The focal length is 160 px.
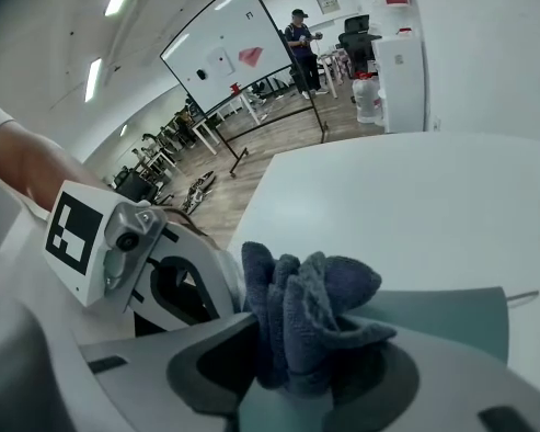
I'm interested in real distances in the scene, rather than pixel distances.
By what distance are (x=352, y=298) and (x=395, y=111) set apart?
1350mm

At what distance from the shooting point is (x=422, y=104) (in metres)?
0.706

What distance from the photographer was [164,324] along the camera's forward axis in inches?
4.52

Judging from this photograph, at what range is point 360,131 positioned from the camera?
1405 millimetres

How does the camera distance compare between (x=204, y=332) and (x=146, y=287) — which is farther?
(x=146, y=287)

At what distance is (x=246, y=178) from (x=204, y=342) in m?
1.933

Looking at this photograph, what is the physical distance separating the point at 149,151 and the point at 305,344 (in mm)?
5857

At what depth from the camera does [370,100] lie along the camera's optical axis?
123.2cm

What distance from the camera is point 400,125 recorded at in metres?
0.902

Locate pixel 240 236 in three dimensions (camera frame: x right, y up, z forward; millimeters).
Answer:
(-43, -29, 237)

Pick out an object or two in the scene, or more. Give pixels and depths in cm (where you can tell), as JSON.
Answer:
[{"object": "bunched dark blue cloth", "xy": [309, 306], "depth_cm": 7.7}, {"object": "teal-grey notebook", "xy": [452, 310]}]

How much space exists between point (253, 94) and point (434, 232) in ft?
15.497

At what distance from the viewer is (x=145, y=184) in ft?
9.151

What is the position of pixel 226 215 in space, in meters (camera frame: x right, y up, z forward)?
(-0.449, 0.009, 1.692)

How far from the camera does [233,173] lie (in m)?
2.111

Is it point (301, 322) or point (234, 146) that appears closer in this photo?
point (301, 322)

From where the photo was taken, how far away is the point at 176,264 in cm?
13.0
